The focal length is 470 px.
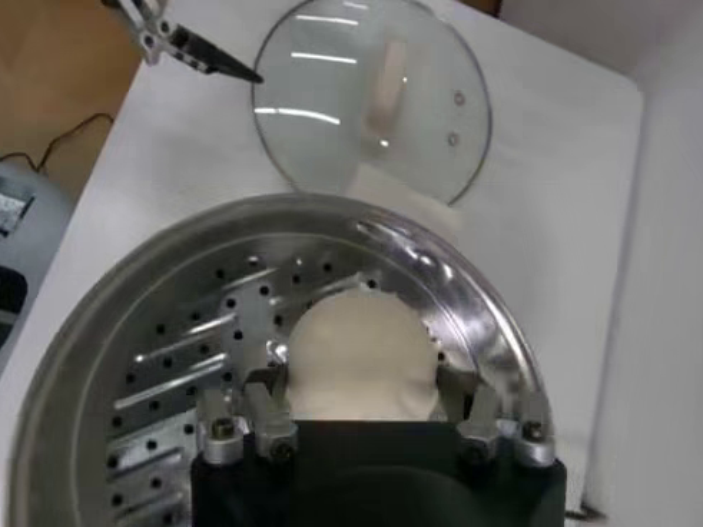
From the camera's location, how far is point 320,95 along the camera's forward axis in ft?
1.739

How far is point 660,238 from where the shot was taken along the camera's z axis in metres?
0.535

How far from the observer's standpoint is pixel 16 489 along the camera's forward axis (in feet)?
0.732

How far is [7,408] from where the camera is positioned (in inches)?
16.19

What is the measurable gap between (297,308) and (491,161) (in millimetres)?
340

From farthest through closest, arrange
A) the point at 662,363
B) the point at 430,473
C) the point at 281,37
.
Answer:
the point at 281,37
the point at 662,363
the point at 430,473

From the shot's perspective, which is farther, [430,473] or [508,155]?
[508,155]

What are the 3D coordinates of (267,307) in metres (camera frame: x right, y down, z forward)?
(-0.060, 0.031, 0.329)

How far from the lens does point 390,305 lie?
0.755 ft

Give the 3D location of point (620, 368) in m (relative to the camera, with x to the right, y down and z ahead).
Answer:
(0.302, 0.118, 0.530)

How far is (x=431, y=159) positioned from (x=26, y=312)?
799 millimetres

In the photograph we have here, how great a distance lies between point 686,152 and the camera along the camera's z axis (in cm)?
53.9

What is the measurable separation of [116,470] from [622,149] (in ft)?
2.112

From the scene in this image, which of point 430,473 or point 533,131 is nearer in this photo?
point 430,473

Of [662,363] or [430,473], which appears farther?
[662,363]

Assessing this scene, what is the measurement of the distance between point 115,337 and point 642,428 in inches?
19.52

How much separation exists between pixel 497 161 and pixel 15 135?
1191 mm

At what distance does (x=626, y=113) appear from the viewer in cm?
61.1

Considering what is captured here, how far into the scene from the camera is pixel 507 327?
28.5cm

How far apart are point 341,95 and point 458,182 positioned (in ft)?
0.547

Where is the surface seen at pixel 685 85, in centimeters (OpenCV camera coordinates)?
(40.6, -21.7, 57.6)

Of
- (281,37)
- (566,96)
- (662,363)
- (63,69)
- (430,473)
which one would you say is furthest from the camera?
(63,69)

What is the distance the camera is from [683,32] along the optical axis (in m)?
0.609
